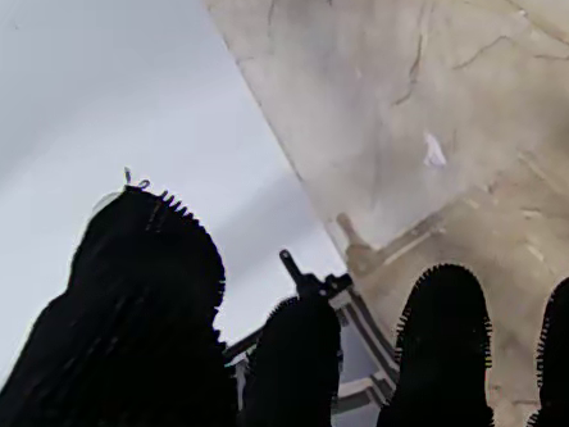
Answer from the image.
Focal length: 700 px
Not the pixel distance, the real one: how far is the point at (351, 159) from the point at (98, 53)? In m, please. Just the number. 1.07
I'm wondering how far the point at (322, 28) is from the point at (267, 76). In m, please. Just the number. 0.22
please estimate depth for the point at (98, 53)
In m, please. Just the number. 1.48
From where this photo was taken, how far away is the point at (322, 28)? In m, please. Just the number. 0.42
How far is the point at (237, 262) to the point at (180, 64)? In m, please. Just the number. 0.46
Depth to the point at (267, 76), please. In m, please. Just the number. 0.63
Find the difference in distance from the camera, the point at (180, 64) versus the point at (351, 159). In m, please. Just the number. 0.99
